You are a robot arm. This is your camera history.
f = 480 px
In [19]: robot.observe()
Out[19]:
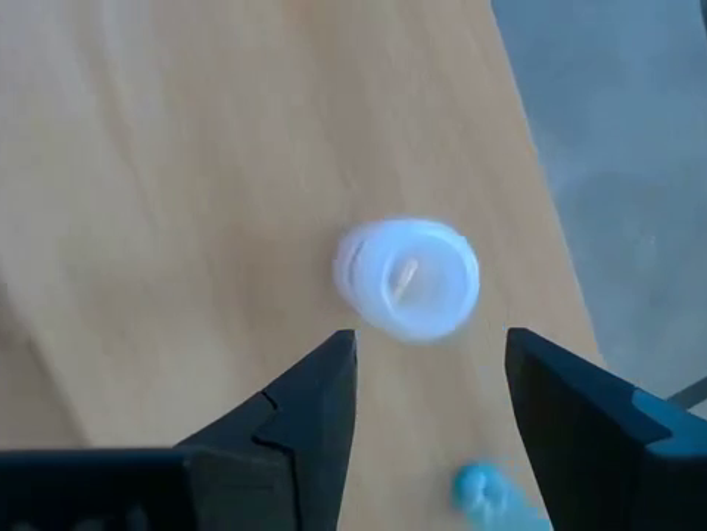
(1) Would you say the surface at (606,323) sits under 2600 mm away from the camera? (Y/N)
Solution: Y.
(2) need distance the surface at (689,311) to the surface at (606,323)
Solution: 319 mm
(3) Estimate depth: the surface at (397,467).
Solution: 187 mm, roughly.
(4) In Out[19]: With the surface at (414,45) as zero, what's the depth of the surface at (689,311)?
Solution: The surface at (689,311) is 1223 mm farther back.
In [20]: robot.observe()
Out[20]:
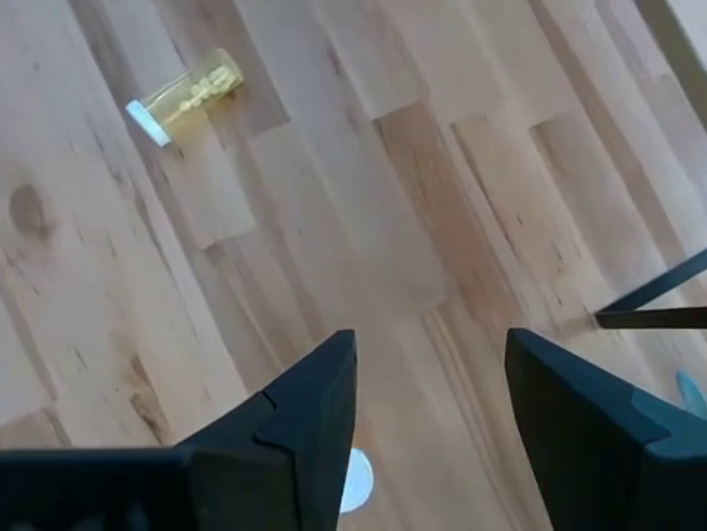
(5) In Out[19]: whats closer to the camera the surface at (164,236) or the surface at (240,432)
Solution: The surface at (240,432) is nearer.
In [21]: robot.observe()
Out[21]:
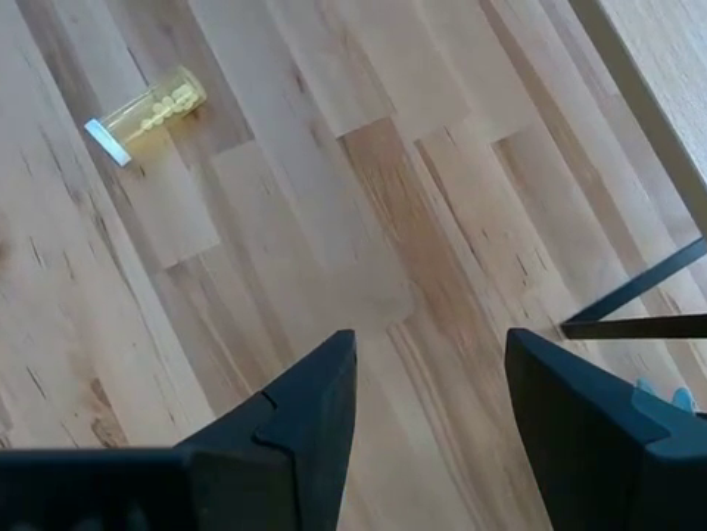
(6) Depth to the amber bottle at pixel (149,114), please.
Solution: Its depth is about 286 mm.
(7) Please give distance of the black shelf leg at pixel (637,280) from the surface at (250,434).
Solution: It comes to 314 mm.
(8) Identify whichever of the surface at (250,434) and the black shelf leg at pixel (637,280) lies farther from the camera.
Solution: The black shelf leg at pixel (637,280) is deeper.
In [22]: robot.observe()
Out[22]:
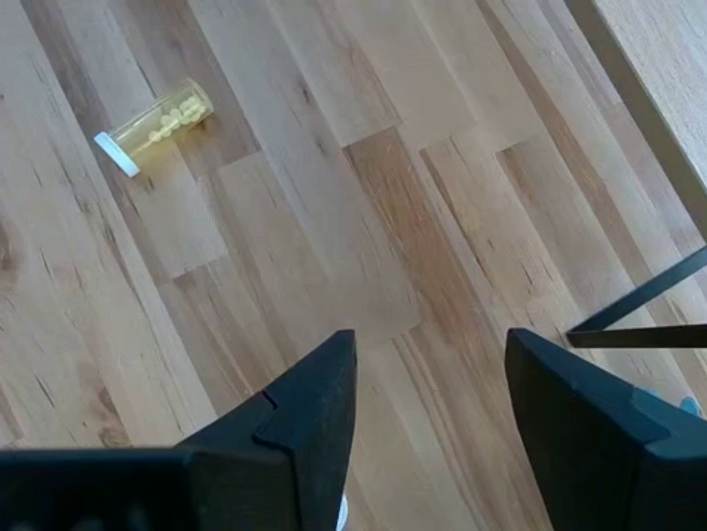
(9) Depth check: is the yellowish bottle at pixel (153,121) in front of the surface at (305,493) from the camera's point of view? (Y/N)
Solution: N.
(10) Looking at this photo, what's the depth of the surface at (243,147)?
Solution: It's roughly 292 mm from the lens.
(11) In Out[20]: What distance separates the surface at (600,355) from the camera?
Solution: Approximately 282 mm.
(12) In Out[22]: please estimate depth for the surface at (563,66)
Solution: Its depth is about 322 mm.
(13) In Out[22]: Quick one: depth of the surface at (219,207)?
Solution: 285 mm or so.
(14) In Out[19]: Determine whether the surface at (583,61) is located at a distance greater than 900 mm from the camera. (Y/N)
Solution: Y.
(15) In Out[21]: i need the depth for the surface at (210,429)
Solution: Depth: 65 mm.
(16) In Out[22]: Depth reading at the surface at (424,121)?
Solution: 306 mm, roughly.
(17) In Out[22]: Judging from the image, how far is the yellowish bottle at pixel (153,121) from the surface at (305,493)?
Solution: Somewhere around 276 mm.
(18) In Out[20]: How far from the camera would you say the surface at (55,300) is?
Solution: Roughly 270 mm from the viewpoint.
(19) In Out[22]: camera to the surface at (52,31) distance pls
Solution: Roughly 294 mm from the viewpoint.
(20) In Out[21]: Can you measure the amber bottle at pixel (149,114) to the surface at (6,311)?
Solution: It's about 130 mm.
